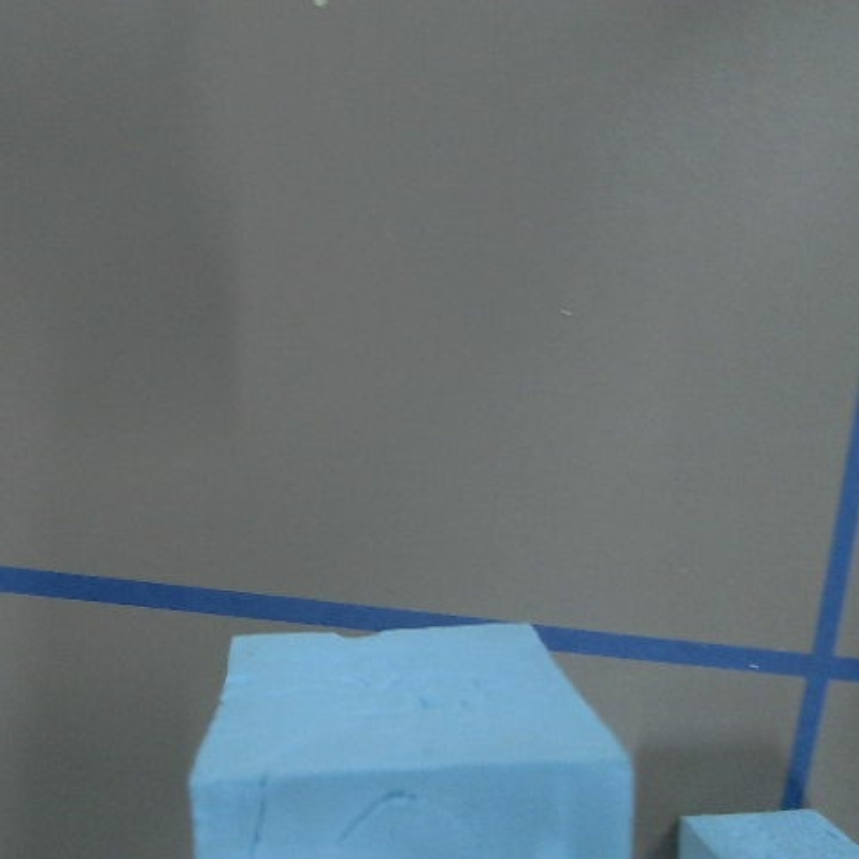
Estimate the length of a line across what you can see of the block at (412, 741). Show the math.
True span ≈ 6.1 cm
Opposite edges: (203, 741), (616, 741)
Span in the image = 616 - 203 = 413 px
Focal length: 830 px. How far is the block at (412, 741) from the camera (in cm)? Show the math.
Distance = focal length × true span / span in the image = 830 × 6.1 / 413 = 12.3 cm
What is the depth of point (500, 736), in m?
0.12
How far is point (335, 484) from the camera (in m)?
0.32
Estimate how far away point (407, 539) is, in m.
0.33
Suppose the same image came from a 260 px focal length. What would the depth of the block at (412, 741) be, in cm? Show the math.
Distance = focal length × true span / span in the image = 260 × 6.1 / 413 = 3.8 cm
